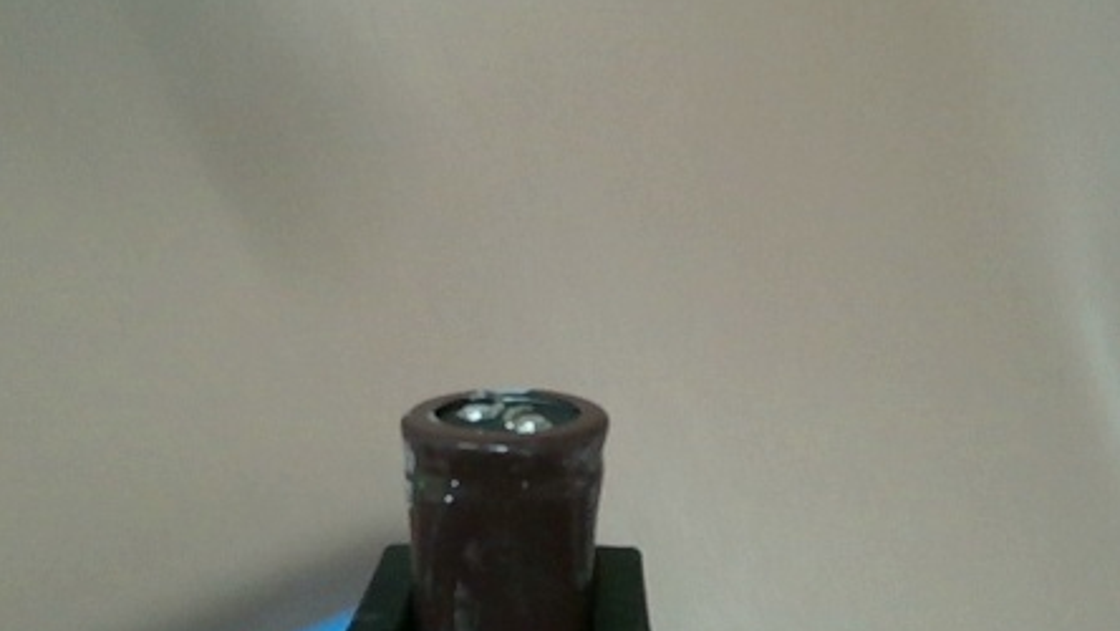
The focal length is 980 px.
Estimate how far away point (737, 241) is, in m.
0.359
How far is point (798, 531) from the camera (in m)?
0.371
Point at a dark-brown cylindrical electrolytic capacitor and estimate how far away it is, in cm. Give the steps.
Location: (505, 624)
Edges: (420, 627), (591, 627)
Size in the image = 591 - 420 = 171 px
Physical size ≈ 2.4 cm
Distance from the camera = focal length × physical size / size in the image = 980 × 2.4 / 171 = 13.8 cm
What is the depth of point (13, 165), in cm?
32.1
